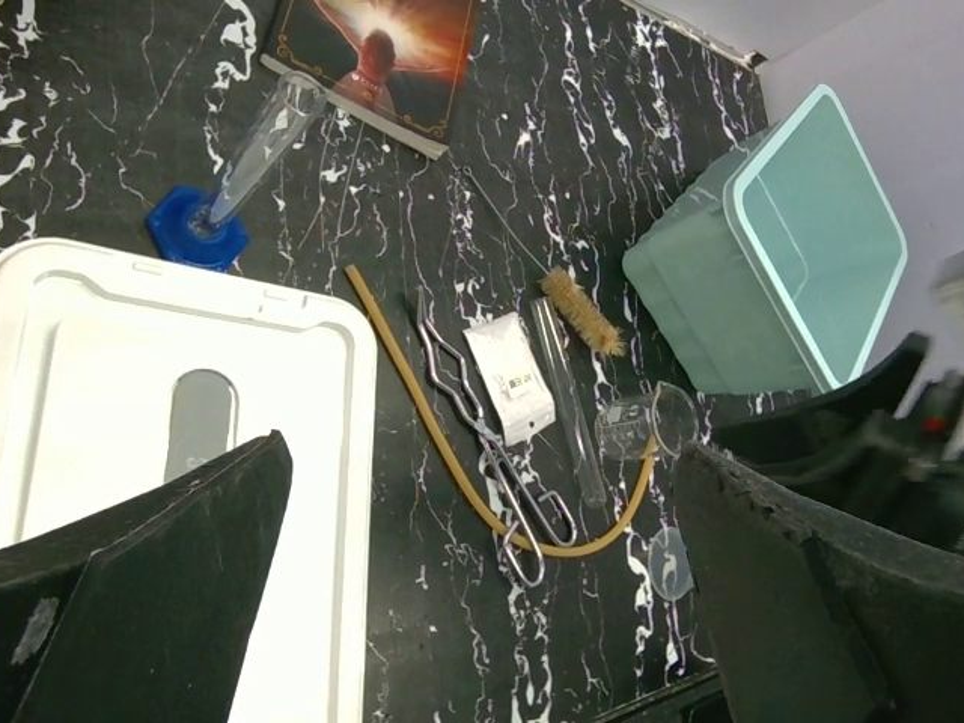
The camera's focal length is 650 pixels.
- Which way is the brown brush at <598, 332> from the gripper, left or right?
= right
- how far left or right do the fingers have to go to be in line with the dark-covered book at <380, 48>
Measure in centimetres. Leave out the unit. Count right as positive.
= -7.9
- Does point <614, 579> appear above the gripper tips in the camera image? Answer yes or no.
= No
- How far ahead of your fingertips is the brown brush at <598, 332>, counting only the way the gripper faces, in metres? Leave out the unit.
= 0.302
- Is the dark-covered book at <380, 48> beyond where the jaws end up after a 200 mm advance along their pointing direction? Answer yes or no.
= Yes
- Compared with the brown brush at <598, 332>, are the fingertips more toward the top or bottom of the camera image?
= Bottom
